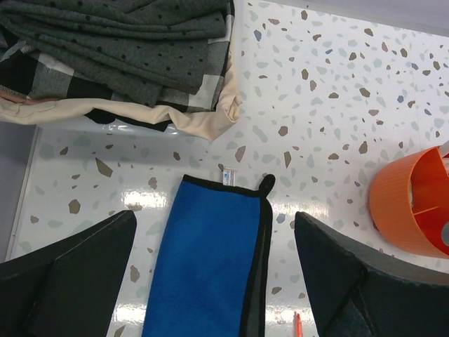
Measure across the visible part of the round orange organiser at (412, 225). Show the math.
Real span ≈ 13.2 cm
Opposite edges: (409, 156), (409, 251)
Span in the image = 251 − 156 = 95 px
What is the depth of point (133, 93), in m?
0.271
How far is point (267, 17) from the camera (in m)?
0.470
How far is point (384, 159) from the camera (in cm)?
45.0
